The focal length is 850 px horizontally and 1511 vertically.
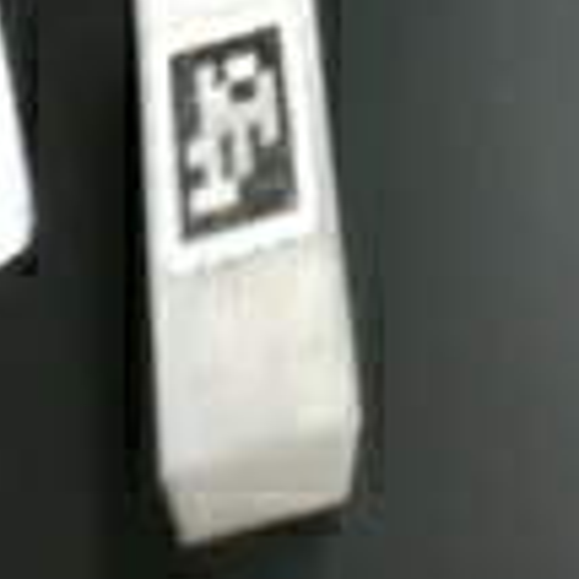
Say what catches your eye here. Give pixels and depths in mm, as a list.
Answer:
- white leg [246,154]: 139 mm

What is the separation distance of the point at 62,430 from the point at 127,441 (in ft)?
0.04

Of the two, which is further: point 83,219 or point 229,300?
point 83,219

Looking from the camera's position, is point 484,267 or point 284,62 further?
point 484,267

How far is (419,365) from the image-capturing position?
0.535ft

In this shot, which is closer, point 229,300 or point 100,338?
point 229,300

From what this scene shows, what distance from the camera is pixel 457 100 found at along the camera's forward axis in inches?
6.87

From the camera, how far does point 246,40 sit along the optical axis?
0.14 meters

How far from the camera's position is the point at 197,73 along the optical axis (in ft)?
0.47

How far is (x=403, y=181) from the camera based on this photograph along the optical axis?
17.1 cm

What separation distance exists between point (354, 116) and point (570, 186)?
42 millimetres

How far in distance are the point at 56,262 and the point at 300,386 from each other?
0.06 metres

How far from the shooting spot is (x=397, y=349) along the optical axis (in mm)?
164

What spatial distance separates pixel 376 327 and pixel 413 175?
0.065 ft

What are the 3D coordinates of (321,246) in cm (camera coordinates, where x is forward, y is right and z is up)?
(13.5, 0.5, 0.4)

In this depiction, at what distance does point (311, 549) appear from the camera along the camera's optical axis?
15.6 cm

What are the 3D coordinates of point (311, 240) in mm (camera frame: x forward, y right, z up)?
(136, 3, 4)

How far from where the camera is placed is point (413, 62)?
176mm
